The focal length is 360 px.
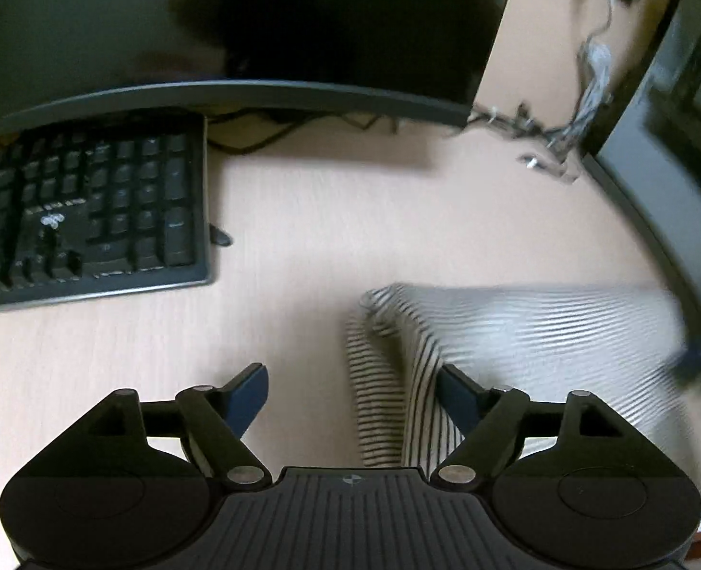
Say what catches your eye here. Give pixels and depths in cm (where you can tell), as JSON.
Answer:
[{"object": "grey-and-black striped garment", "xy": [518, 331]}, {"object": "black keyboard", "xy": [86, 216], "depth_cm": 19.3}, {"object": "dark computer case", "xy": [662, 168]}, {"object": "dark monitor", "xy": [254, 38], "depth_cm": 17.5}]

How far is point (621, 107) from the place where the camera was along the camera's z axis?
38.4cm

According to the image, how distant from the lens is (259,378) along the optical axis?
0.132 m

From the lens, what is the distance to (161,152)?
0.220 metres

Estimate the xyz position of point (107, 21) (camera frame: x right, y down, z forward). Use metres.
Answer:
(-0.146, -0.159, 0.135)

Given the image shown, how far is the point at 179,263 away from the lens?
210mm

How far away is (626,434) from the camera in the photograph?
0.063 m

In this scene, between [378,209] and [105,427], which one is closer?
[105,427]

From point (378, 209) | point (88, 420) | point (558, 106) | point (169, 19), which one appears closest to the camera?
point (88, 420)

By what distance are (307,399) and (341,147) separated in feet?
0.825

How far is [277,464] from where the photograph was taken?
172 millimetres

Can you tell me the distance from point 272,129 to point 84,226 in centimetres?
21.3

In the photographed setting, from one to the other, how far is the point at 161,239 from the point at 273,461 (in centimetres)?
15.0

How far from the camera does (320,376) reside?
0.679 ft

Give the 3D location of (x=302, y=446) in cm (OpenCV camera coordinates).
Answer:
(-2.6, 8.7, 18.0)

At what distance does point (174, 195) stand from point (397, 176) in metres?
0.210

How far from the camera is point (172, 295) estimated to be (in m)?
0.215

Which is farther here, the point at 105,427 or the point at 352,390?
the point at 352,390
